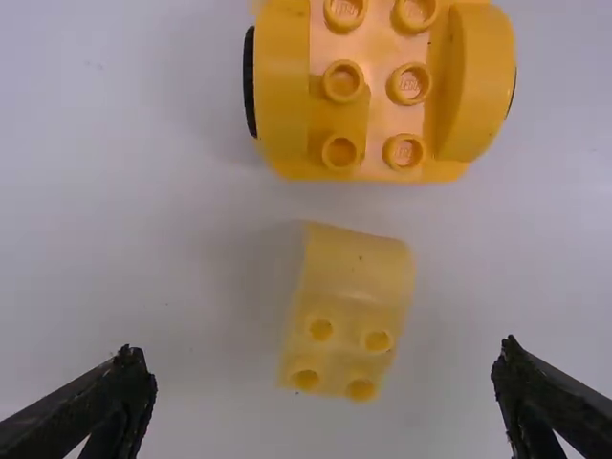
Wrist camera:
How wide is the yellow block from the gripper's point of view?
[A] 3.1 cm
[B] 9.8 cm
[C] 5.5 cm
-> A
How long does the yellow block measure from end to end?
[A] 6.9 cm
[B] 3.5 cm
[C] 9.7 cm
[D] 4.9 cm
-> D
what depth is the yellow block at
[A] 18.9 cm
[B] 2.8 cm
[C] 9.9 cm
[D] 5.2 cm
-> C
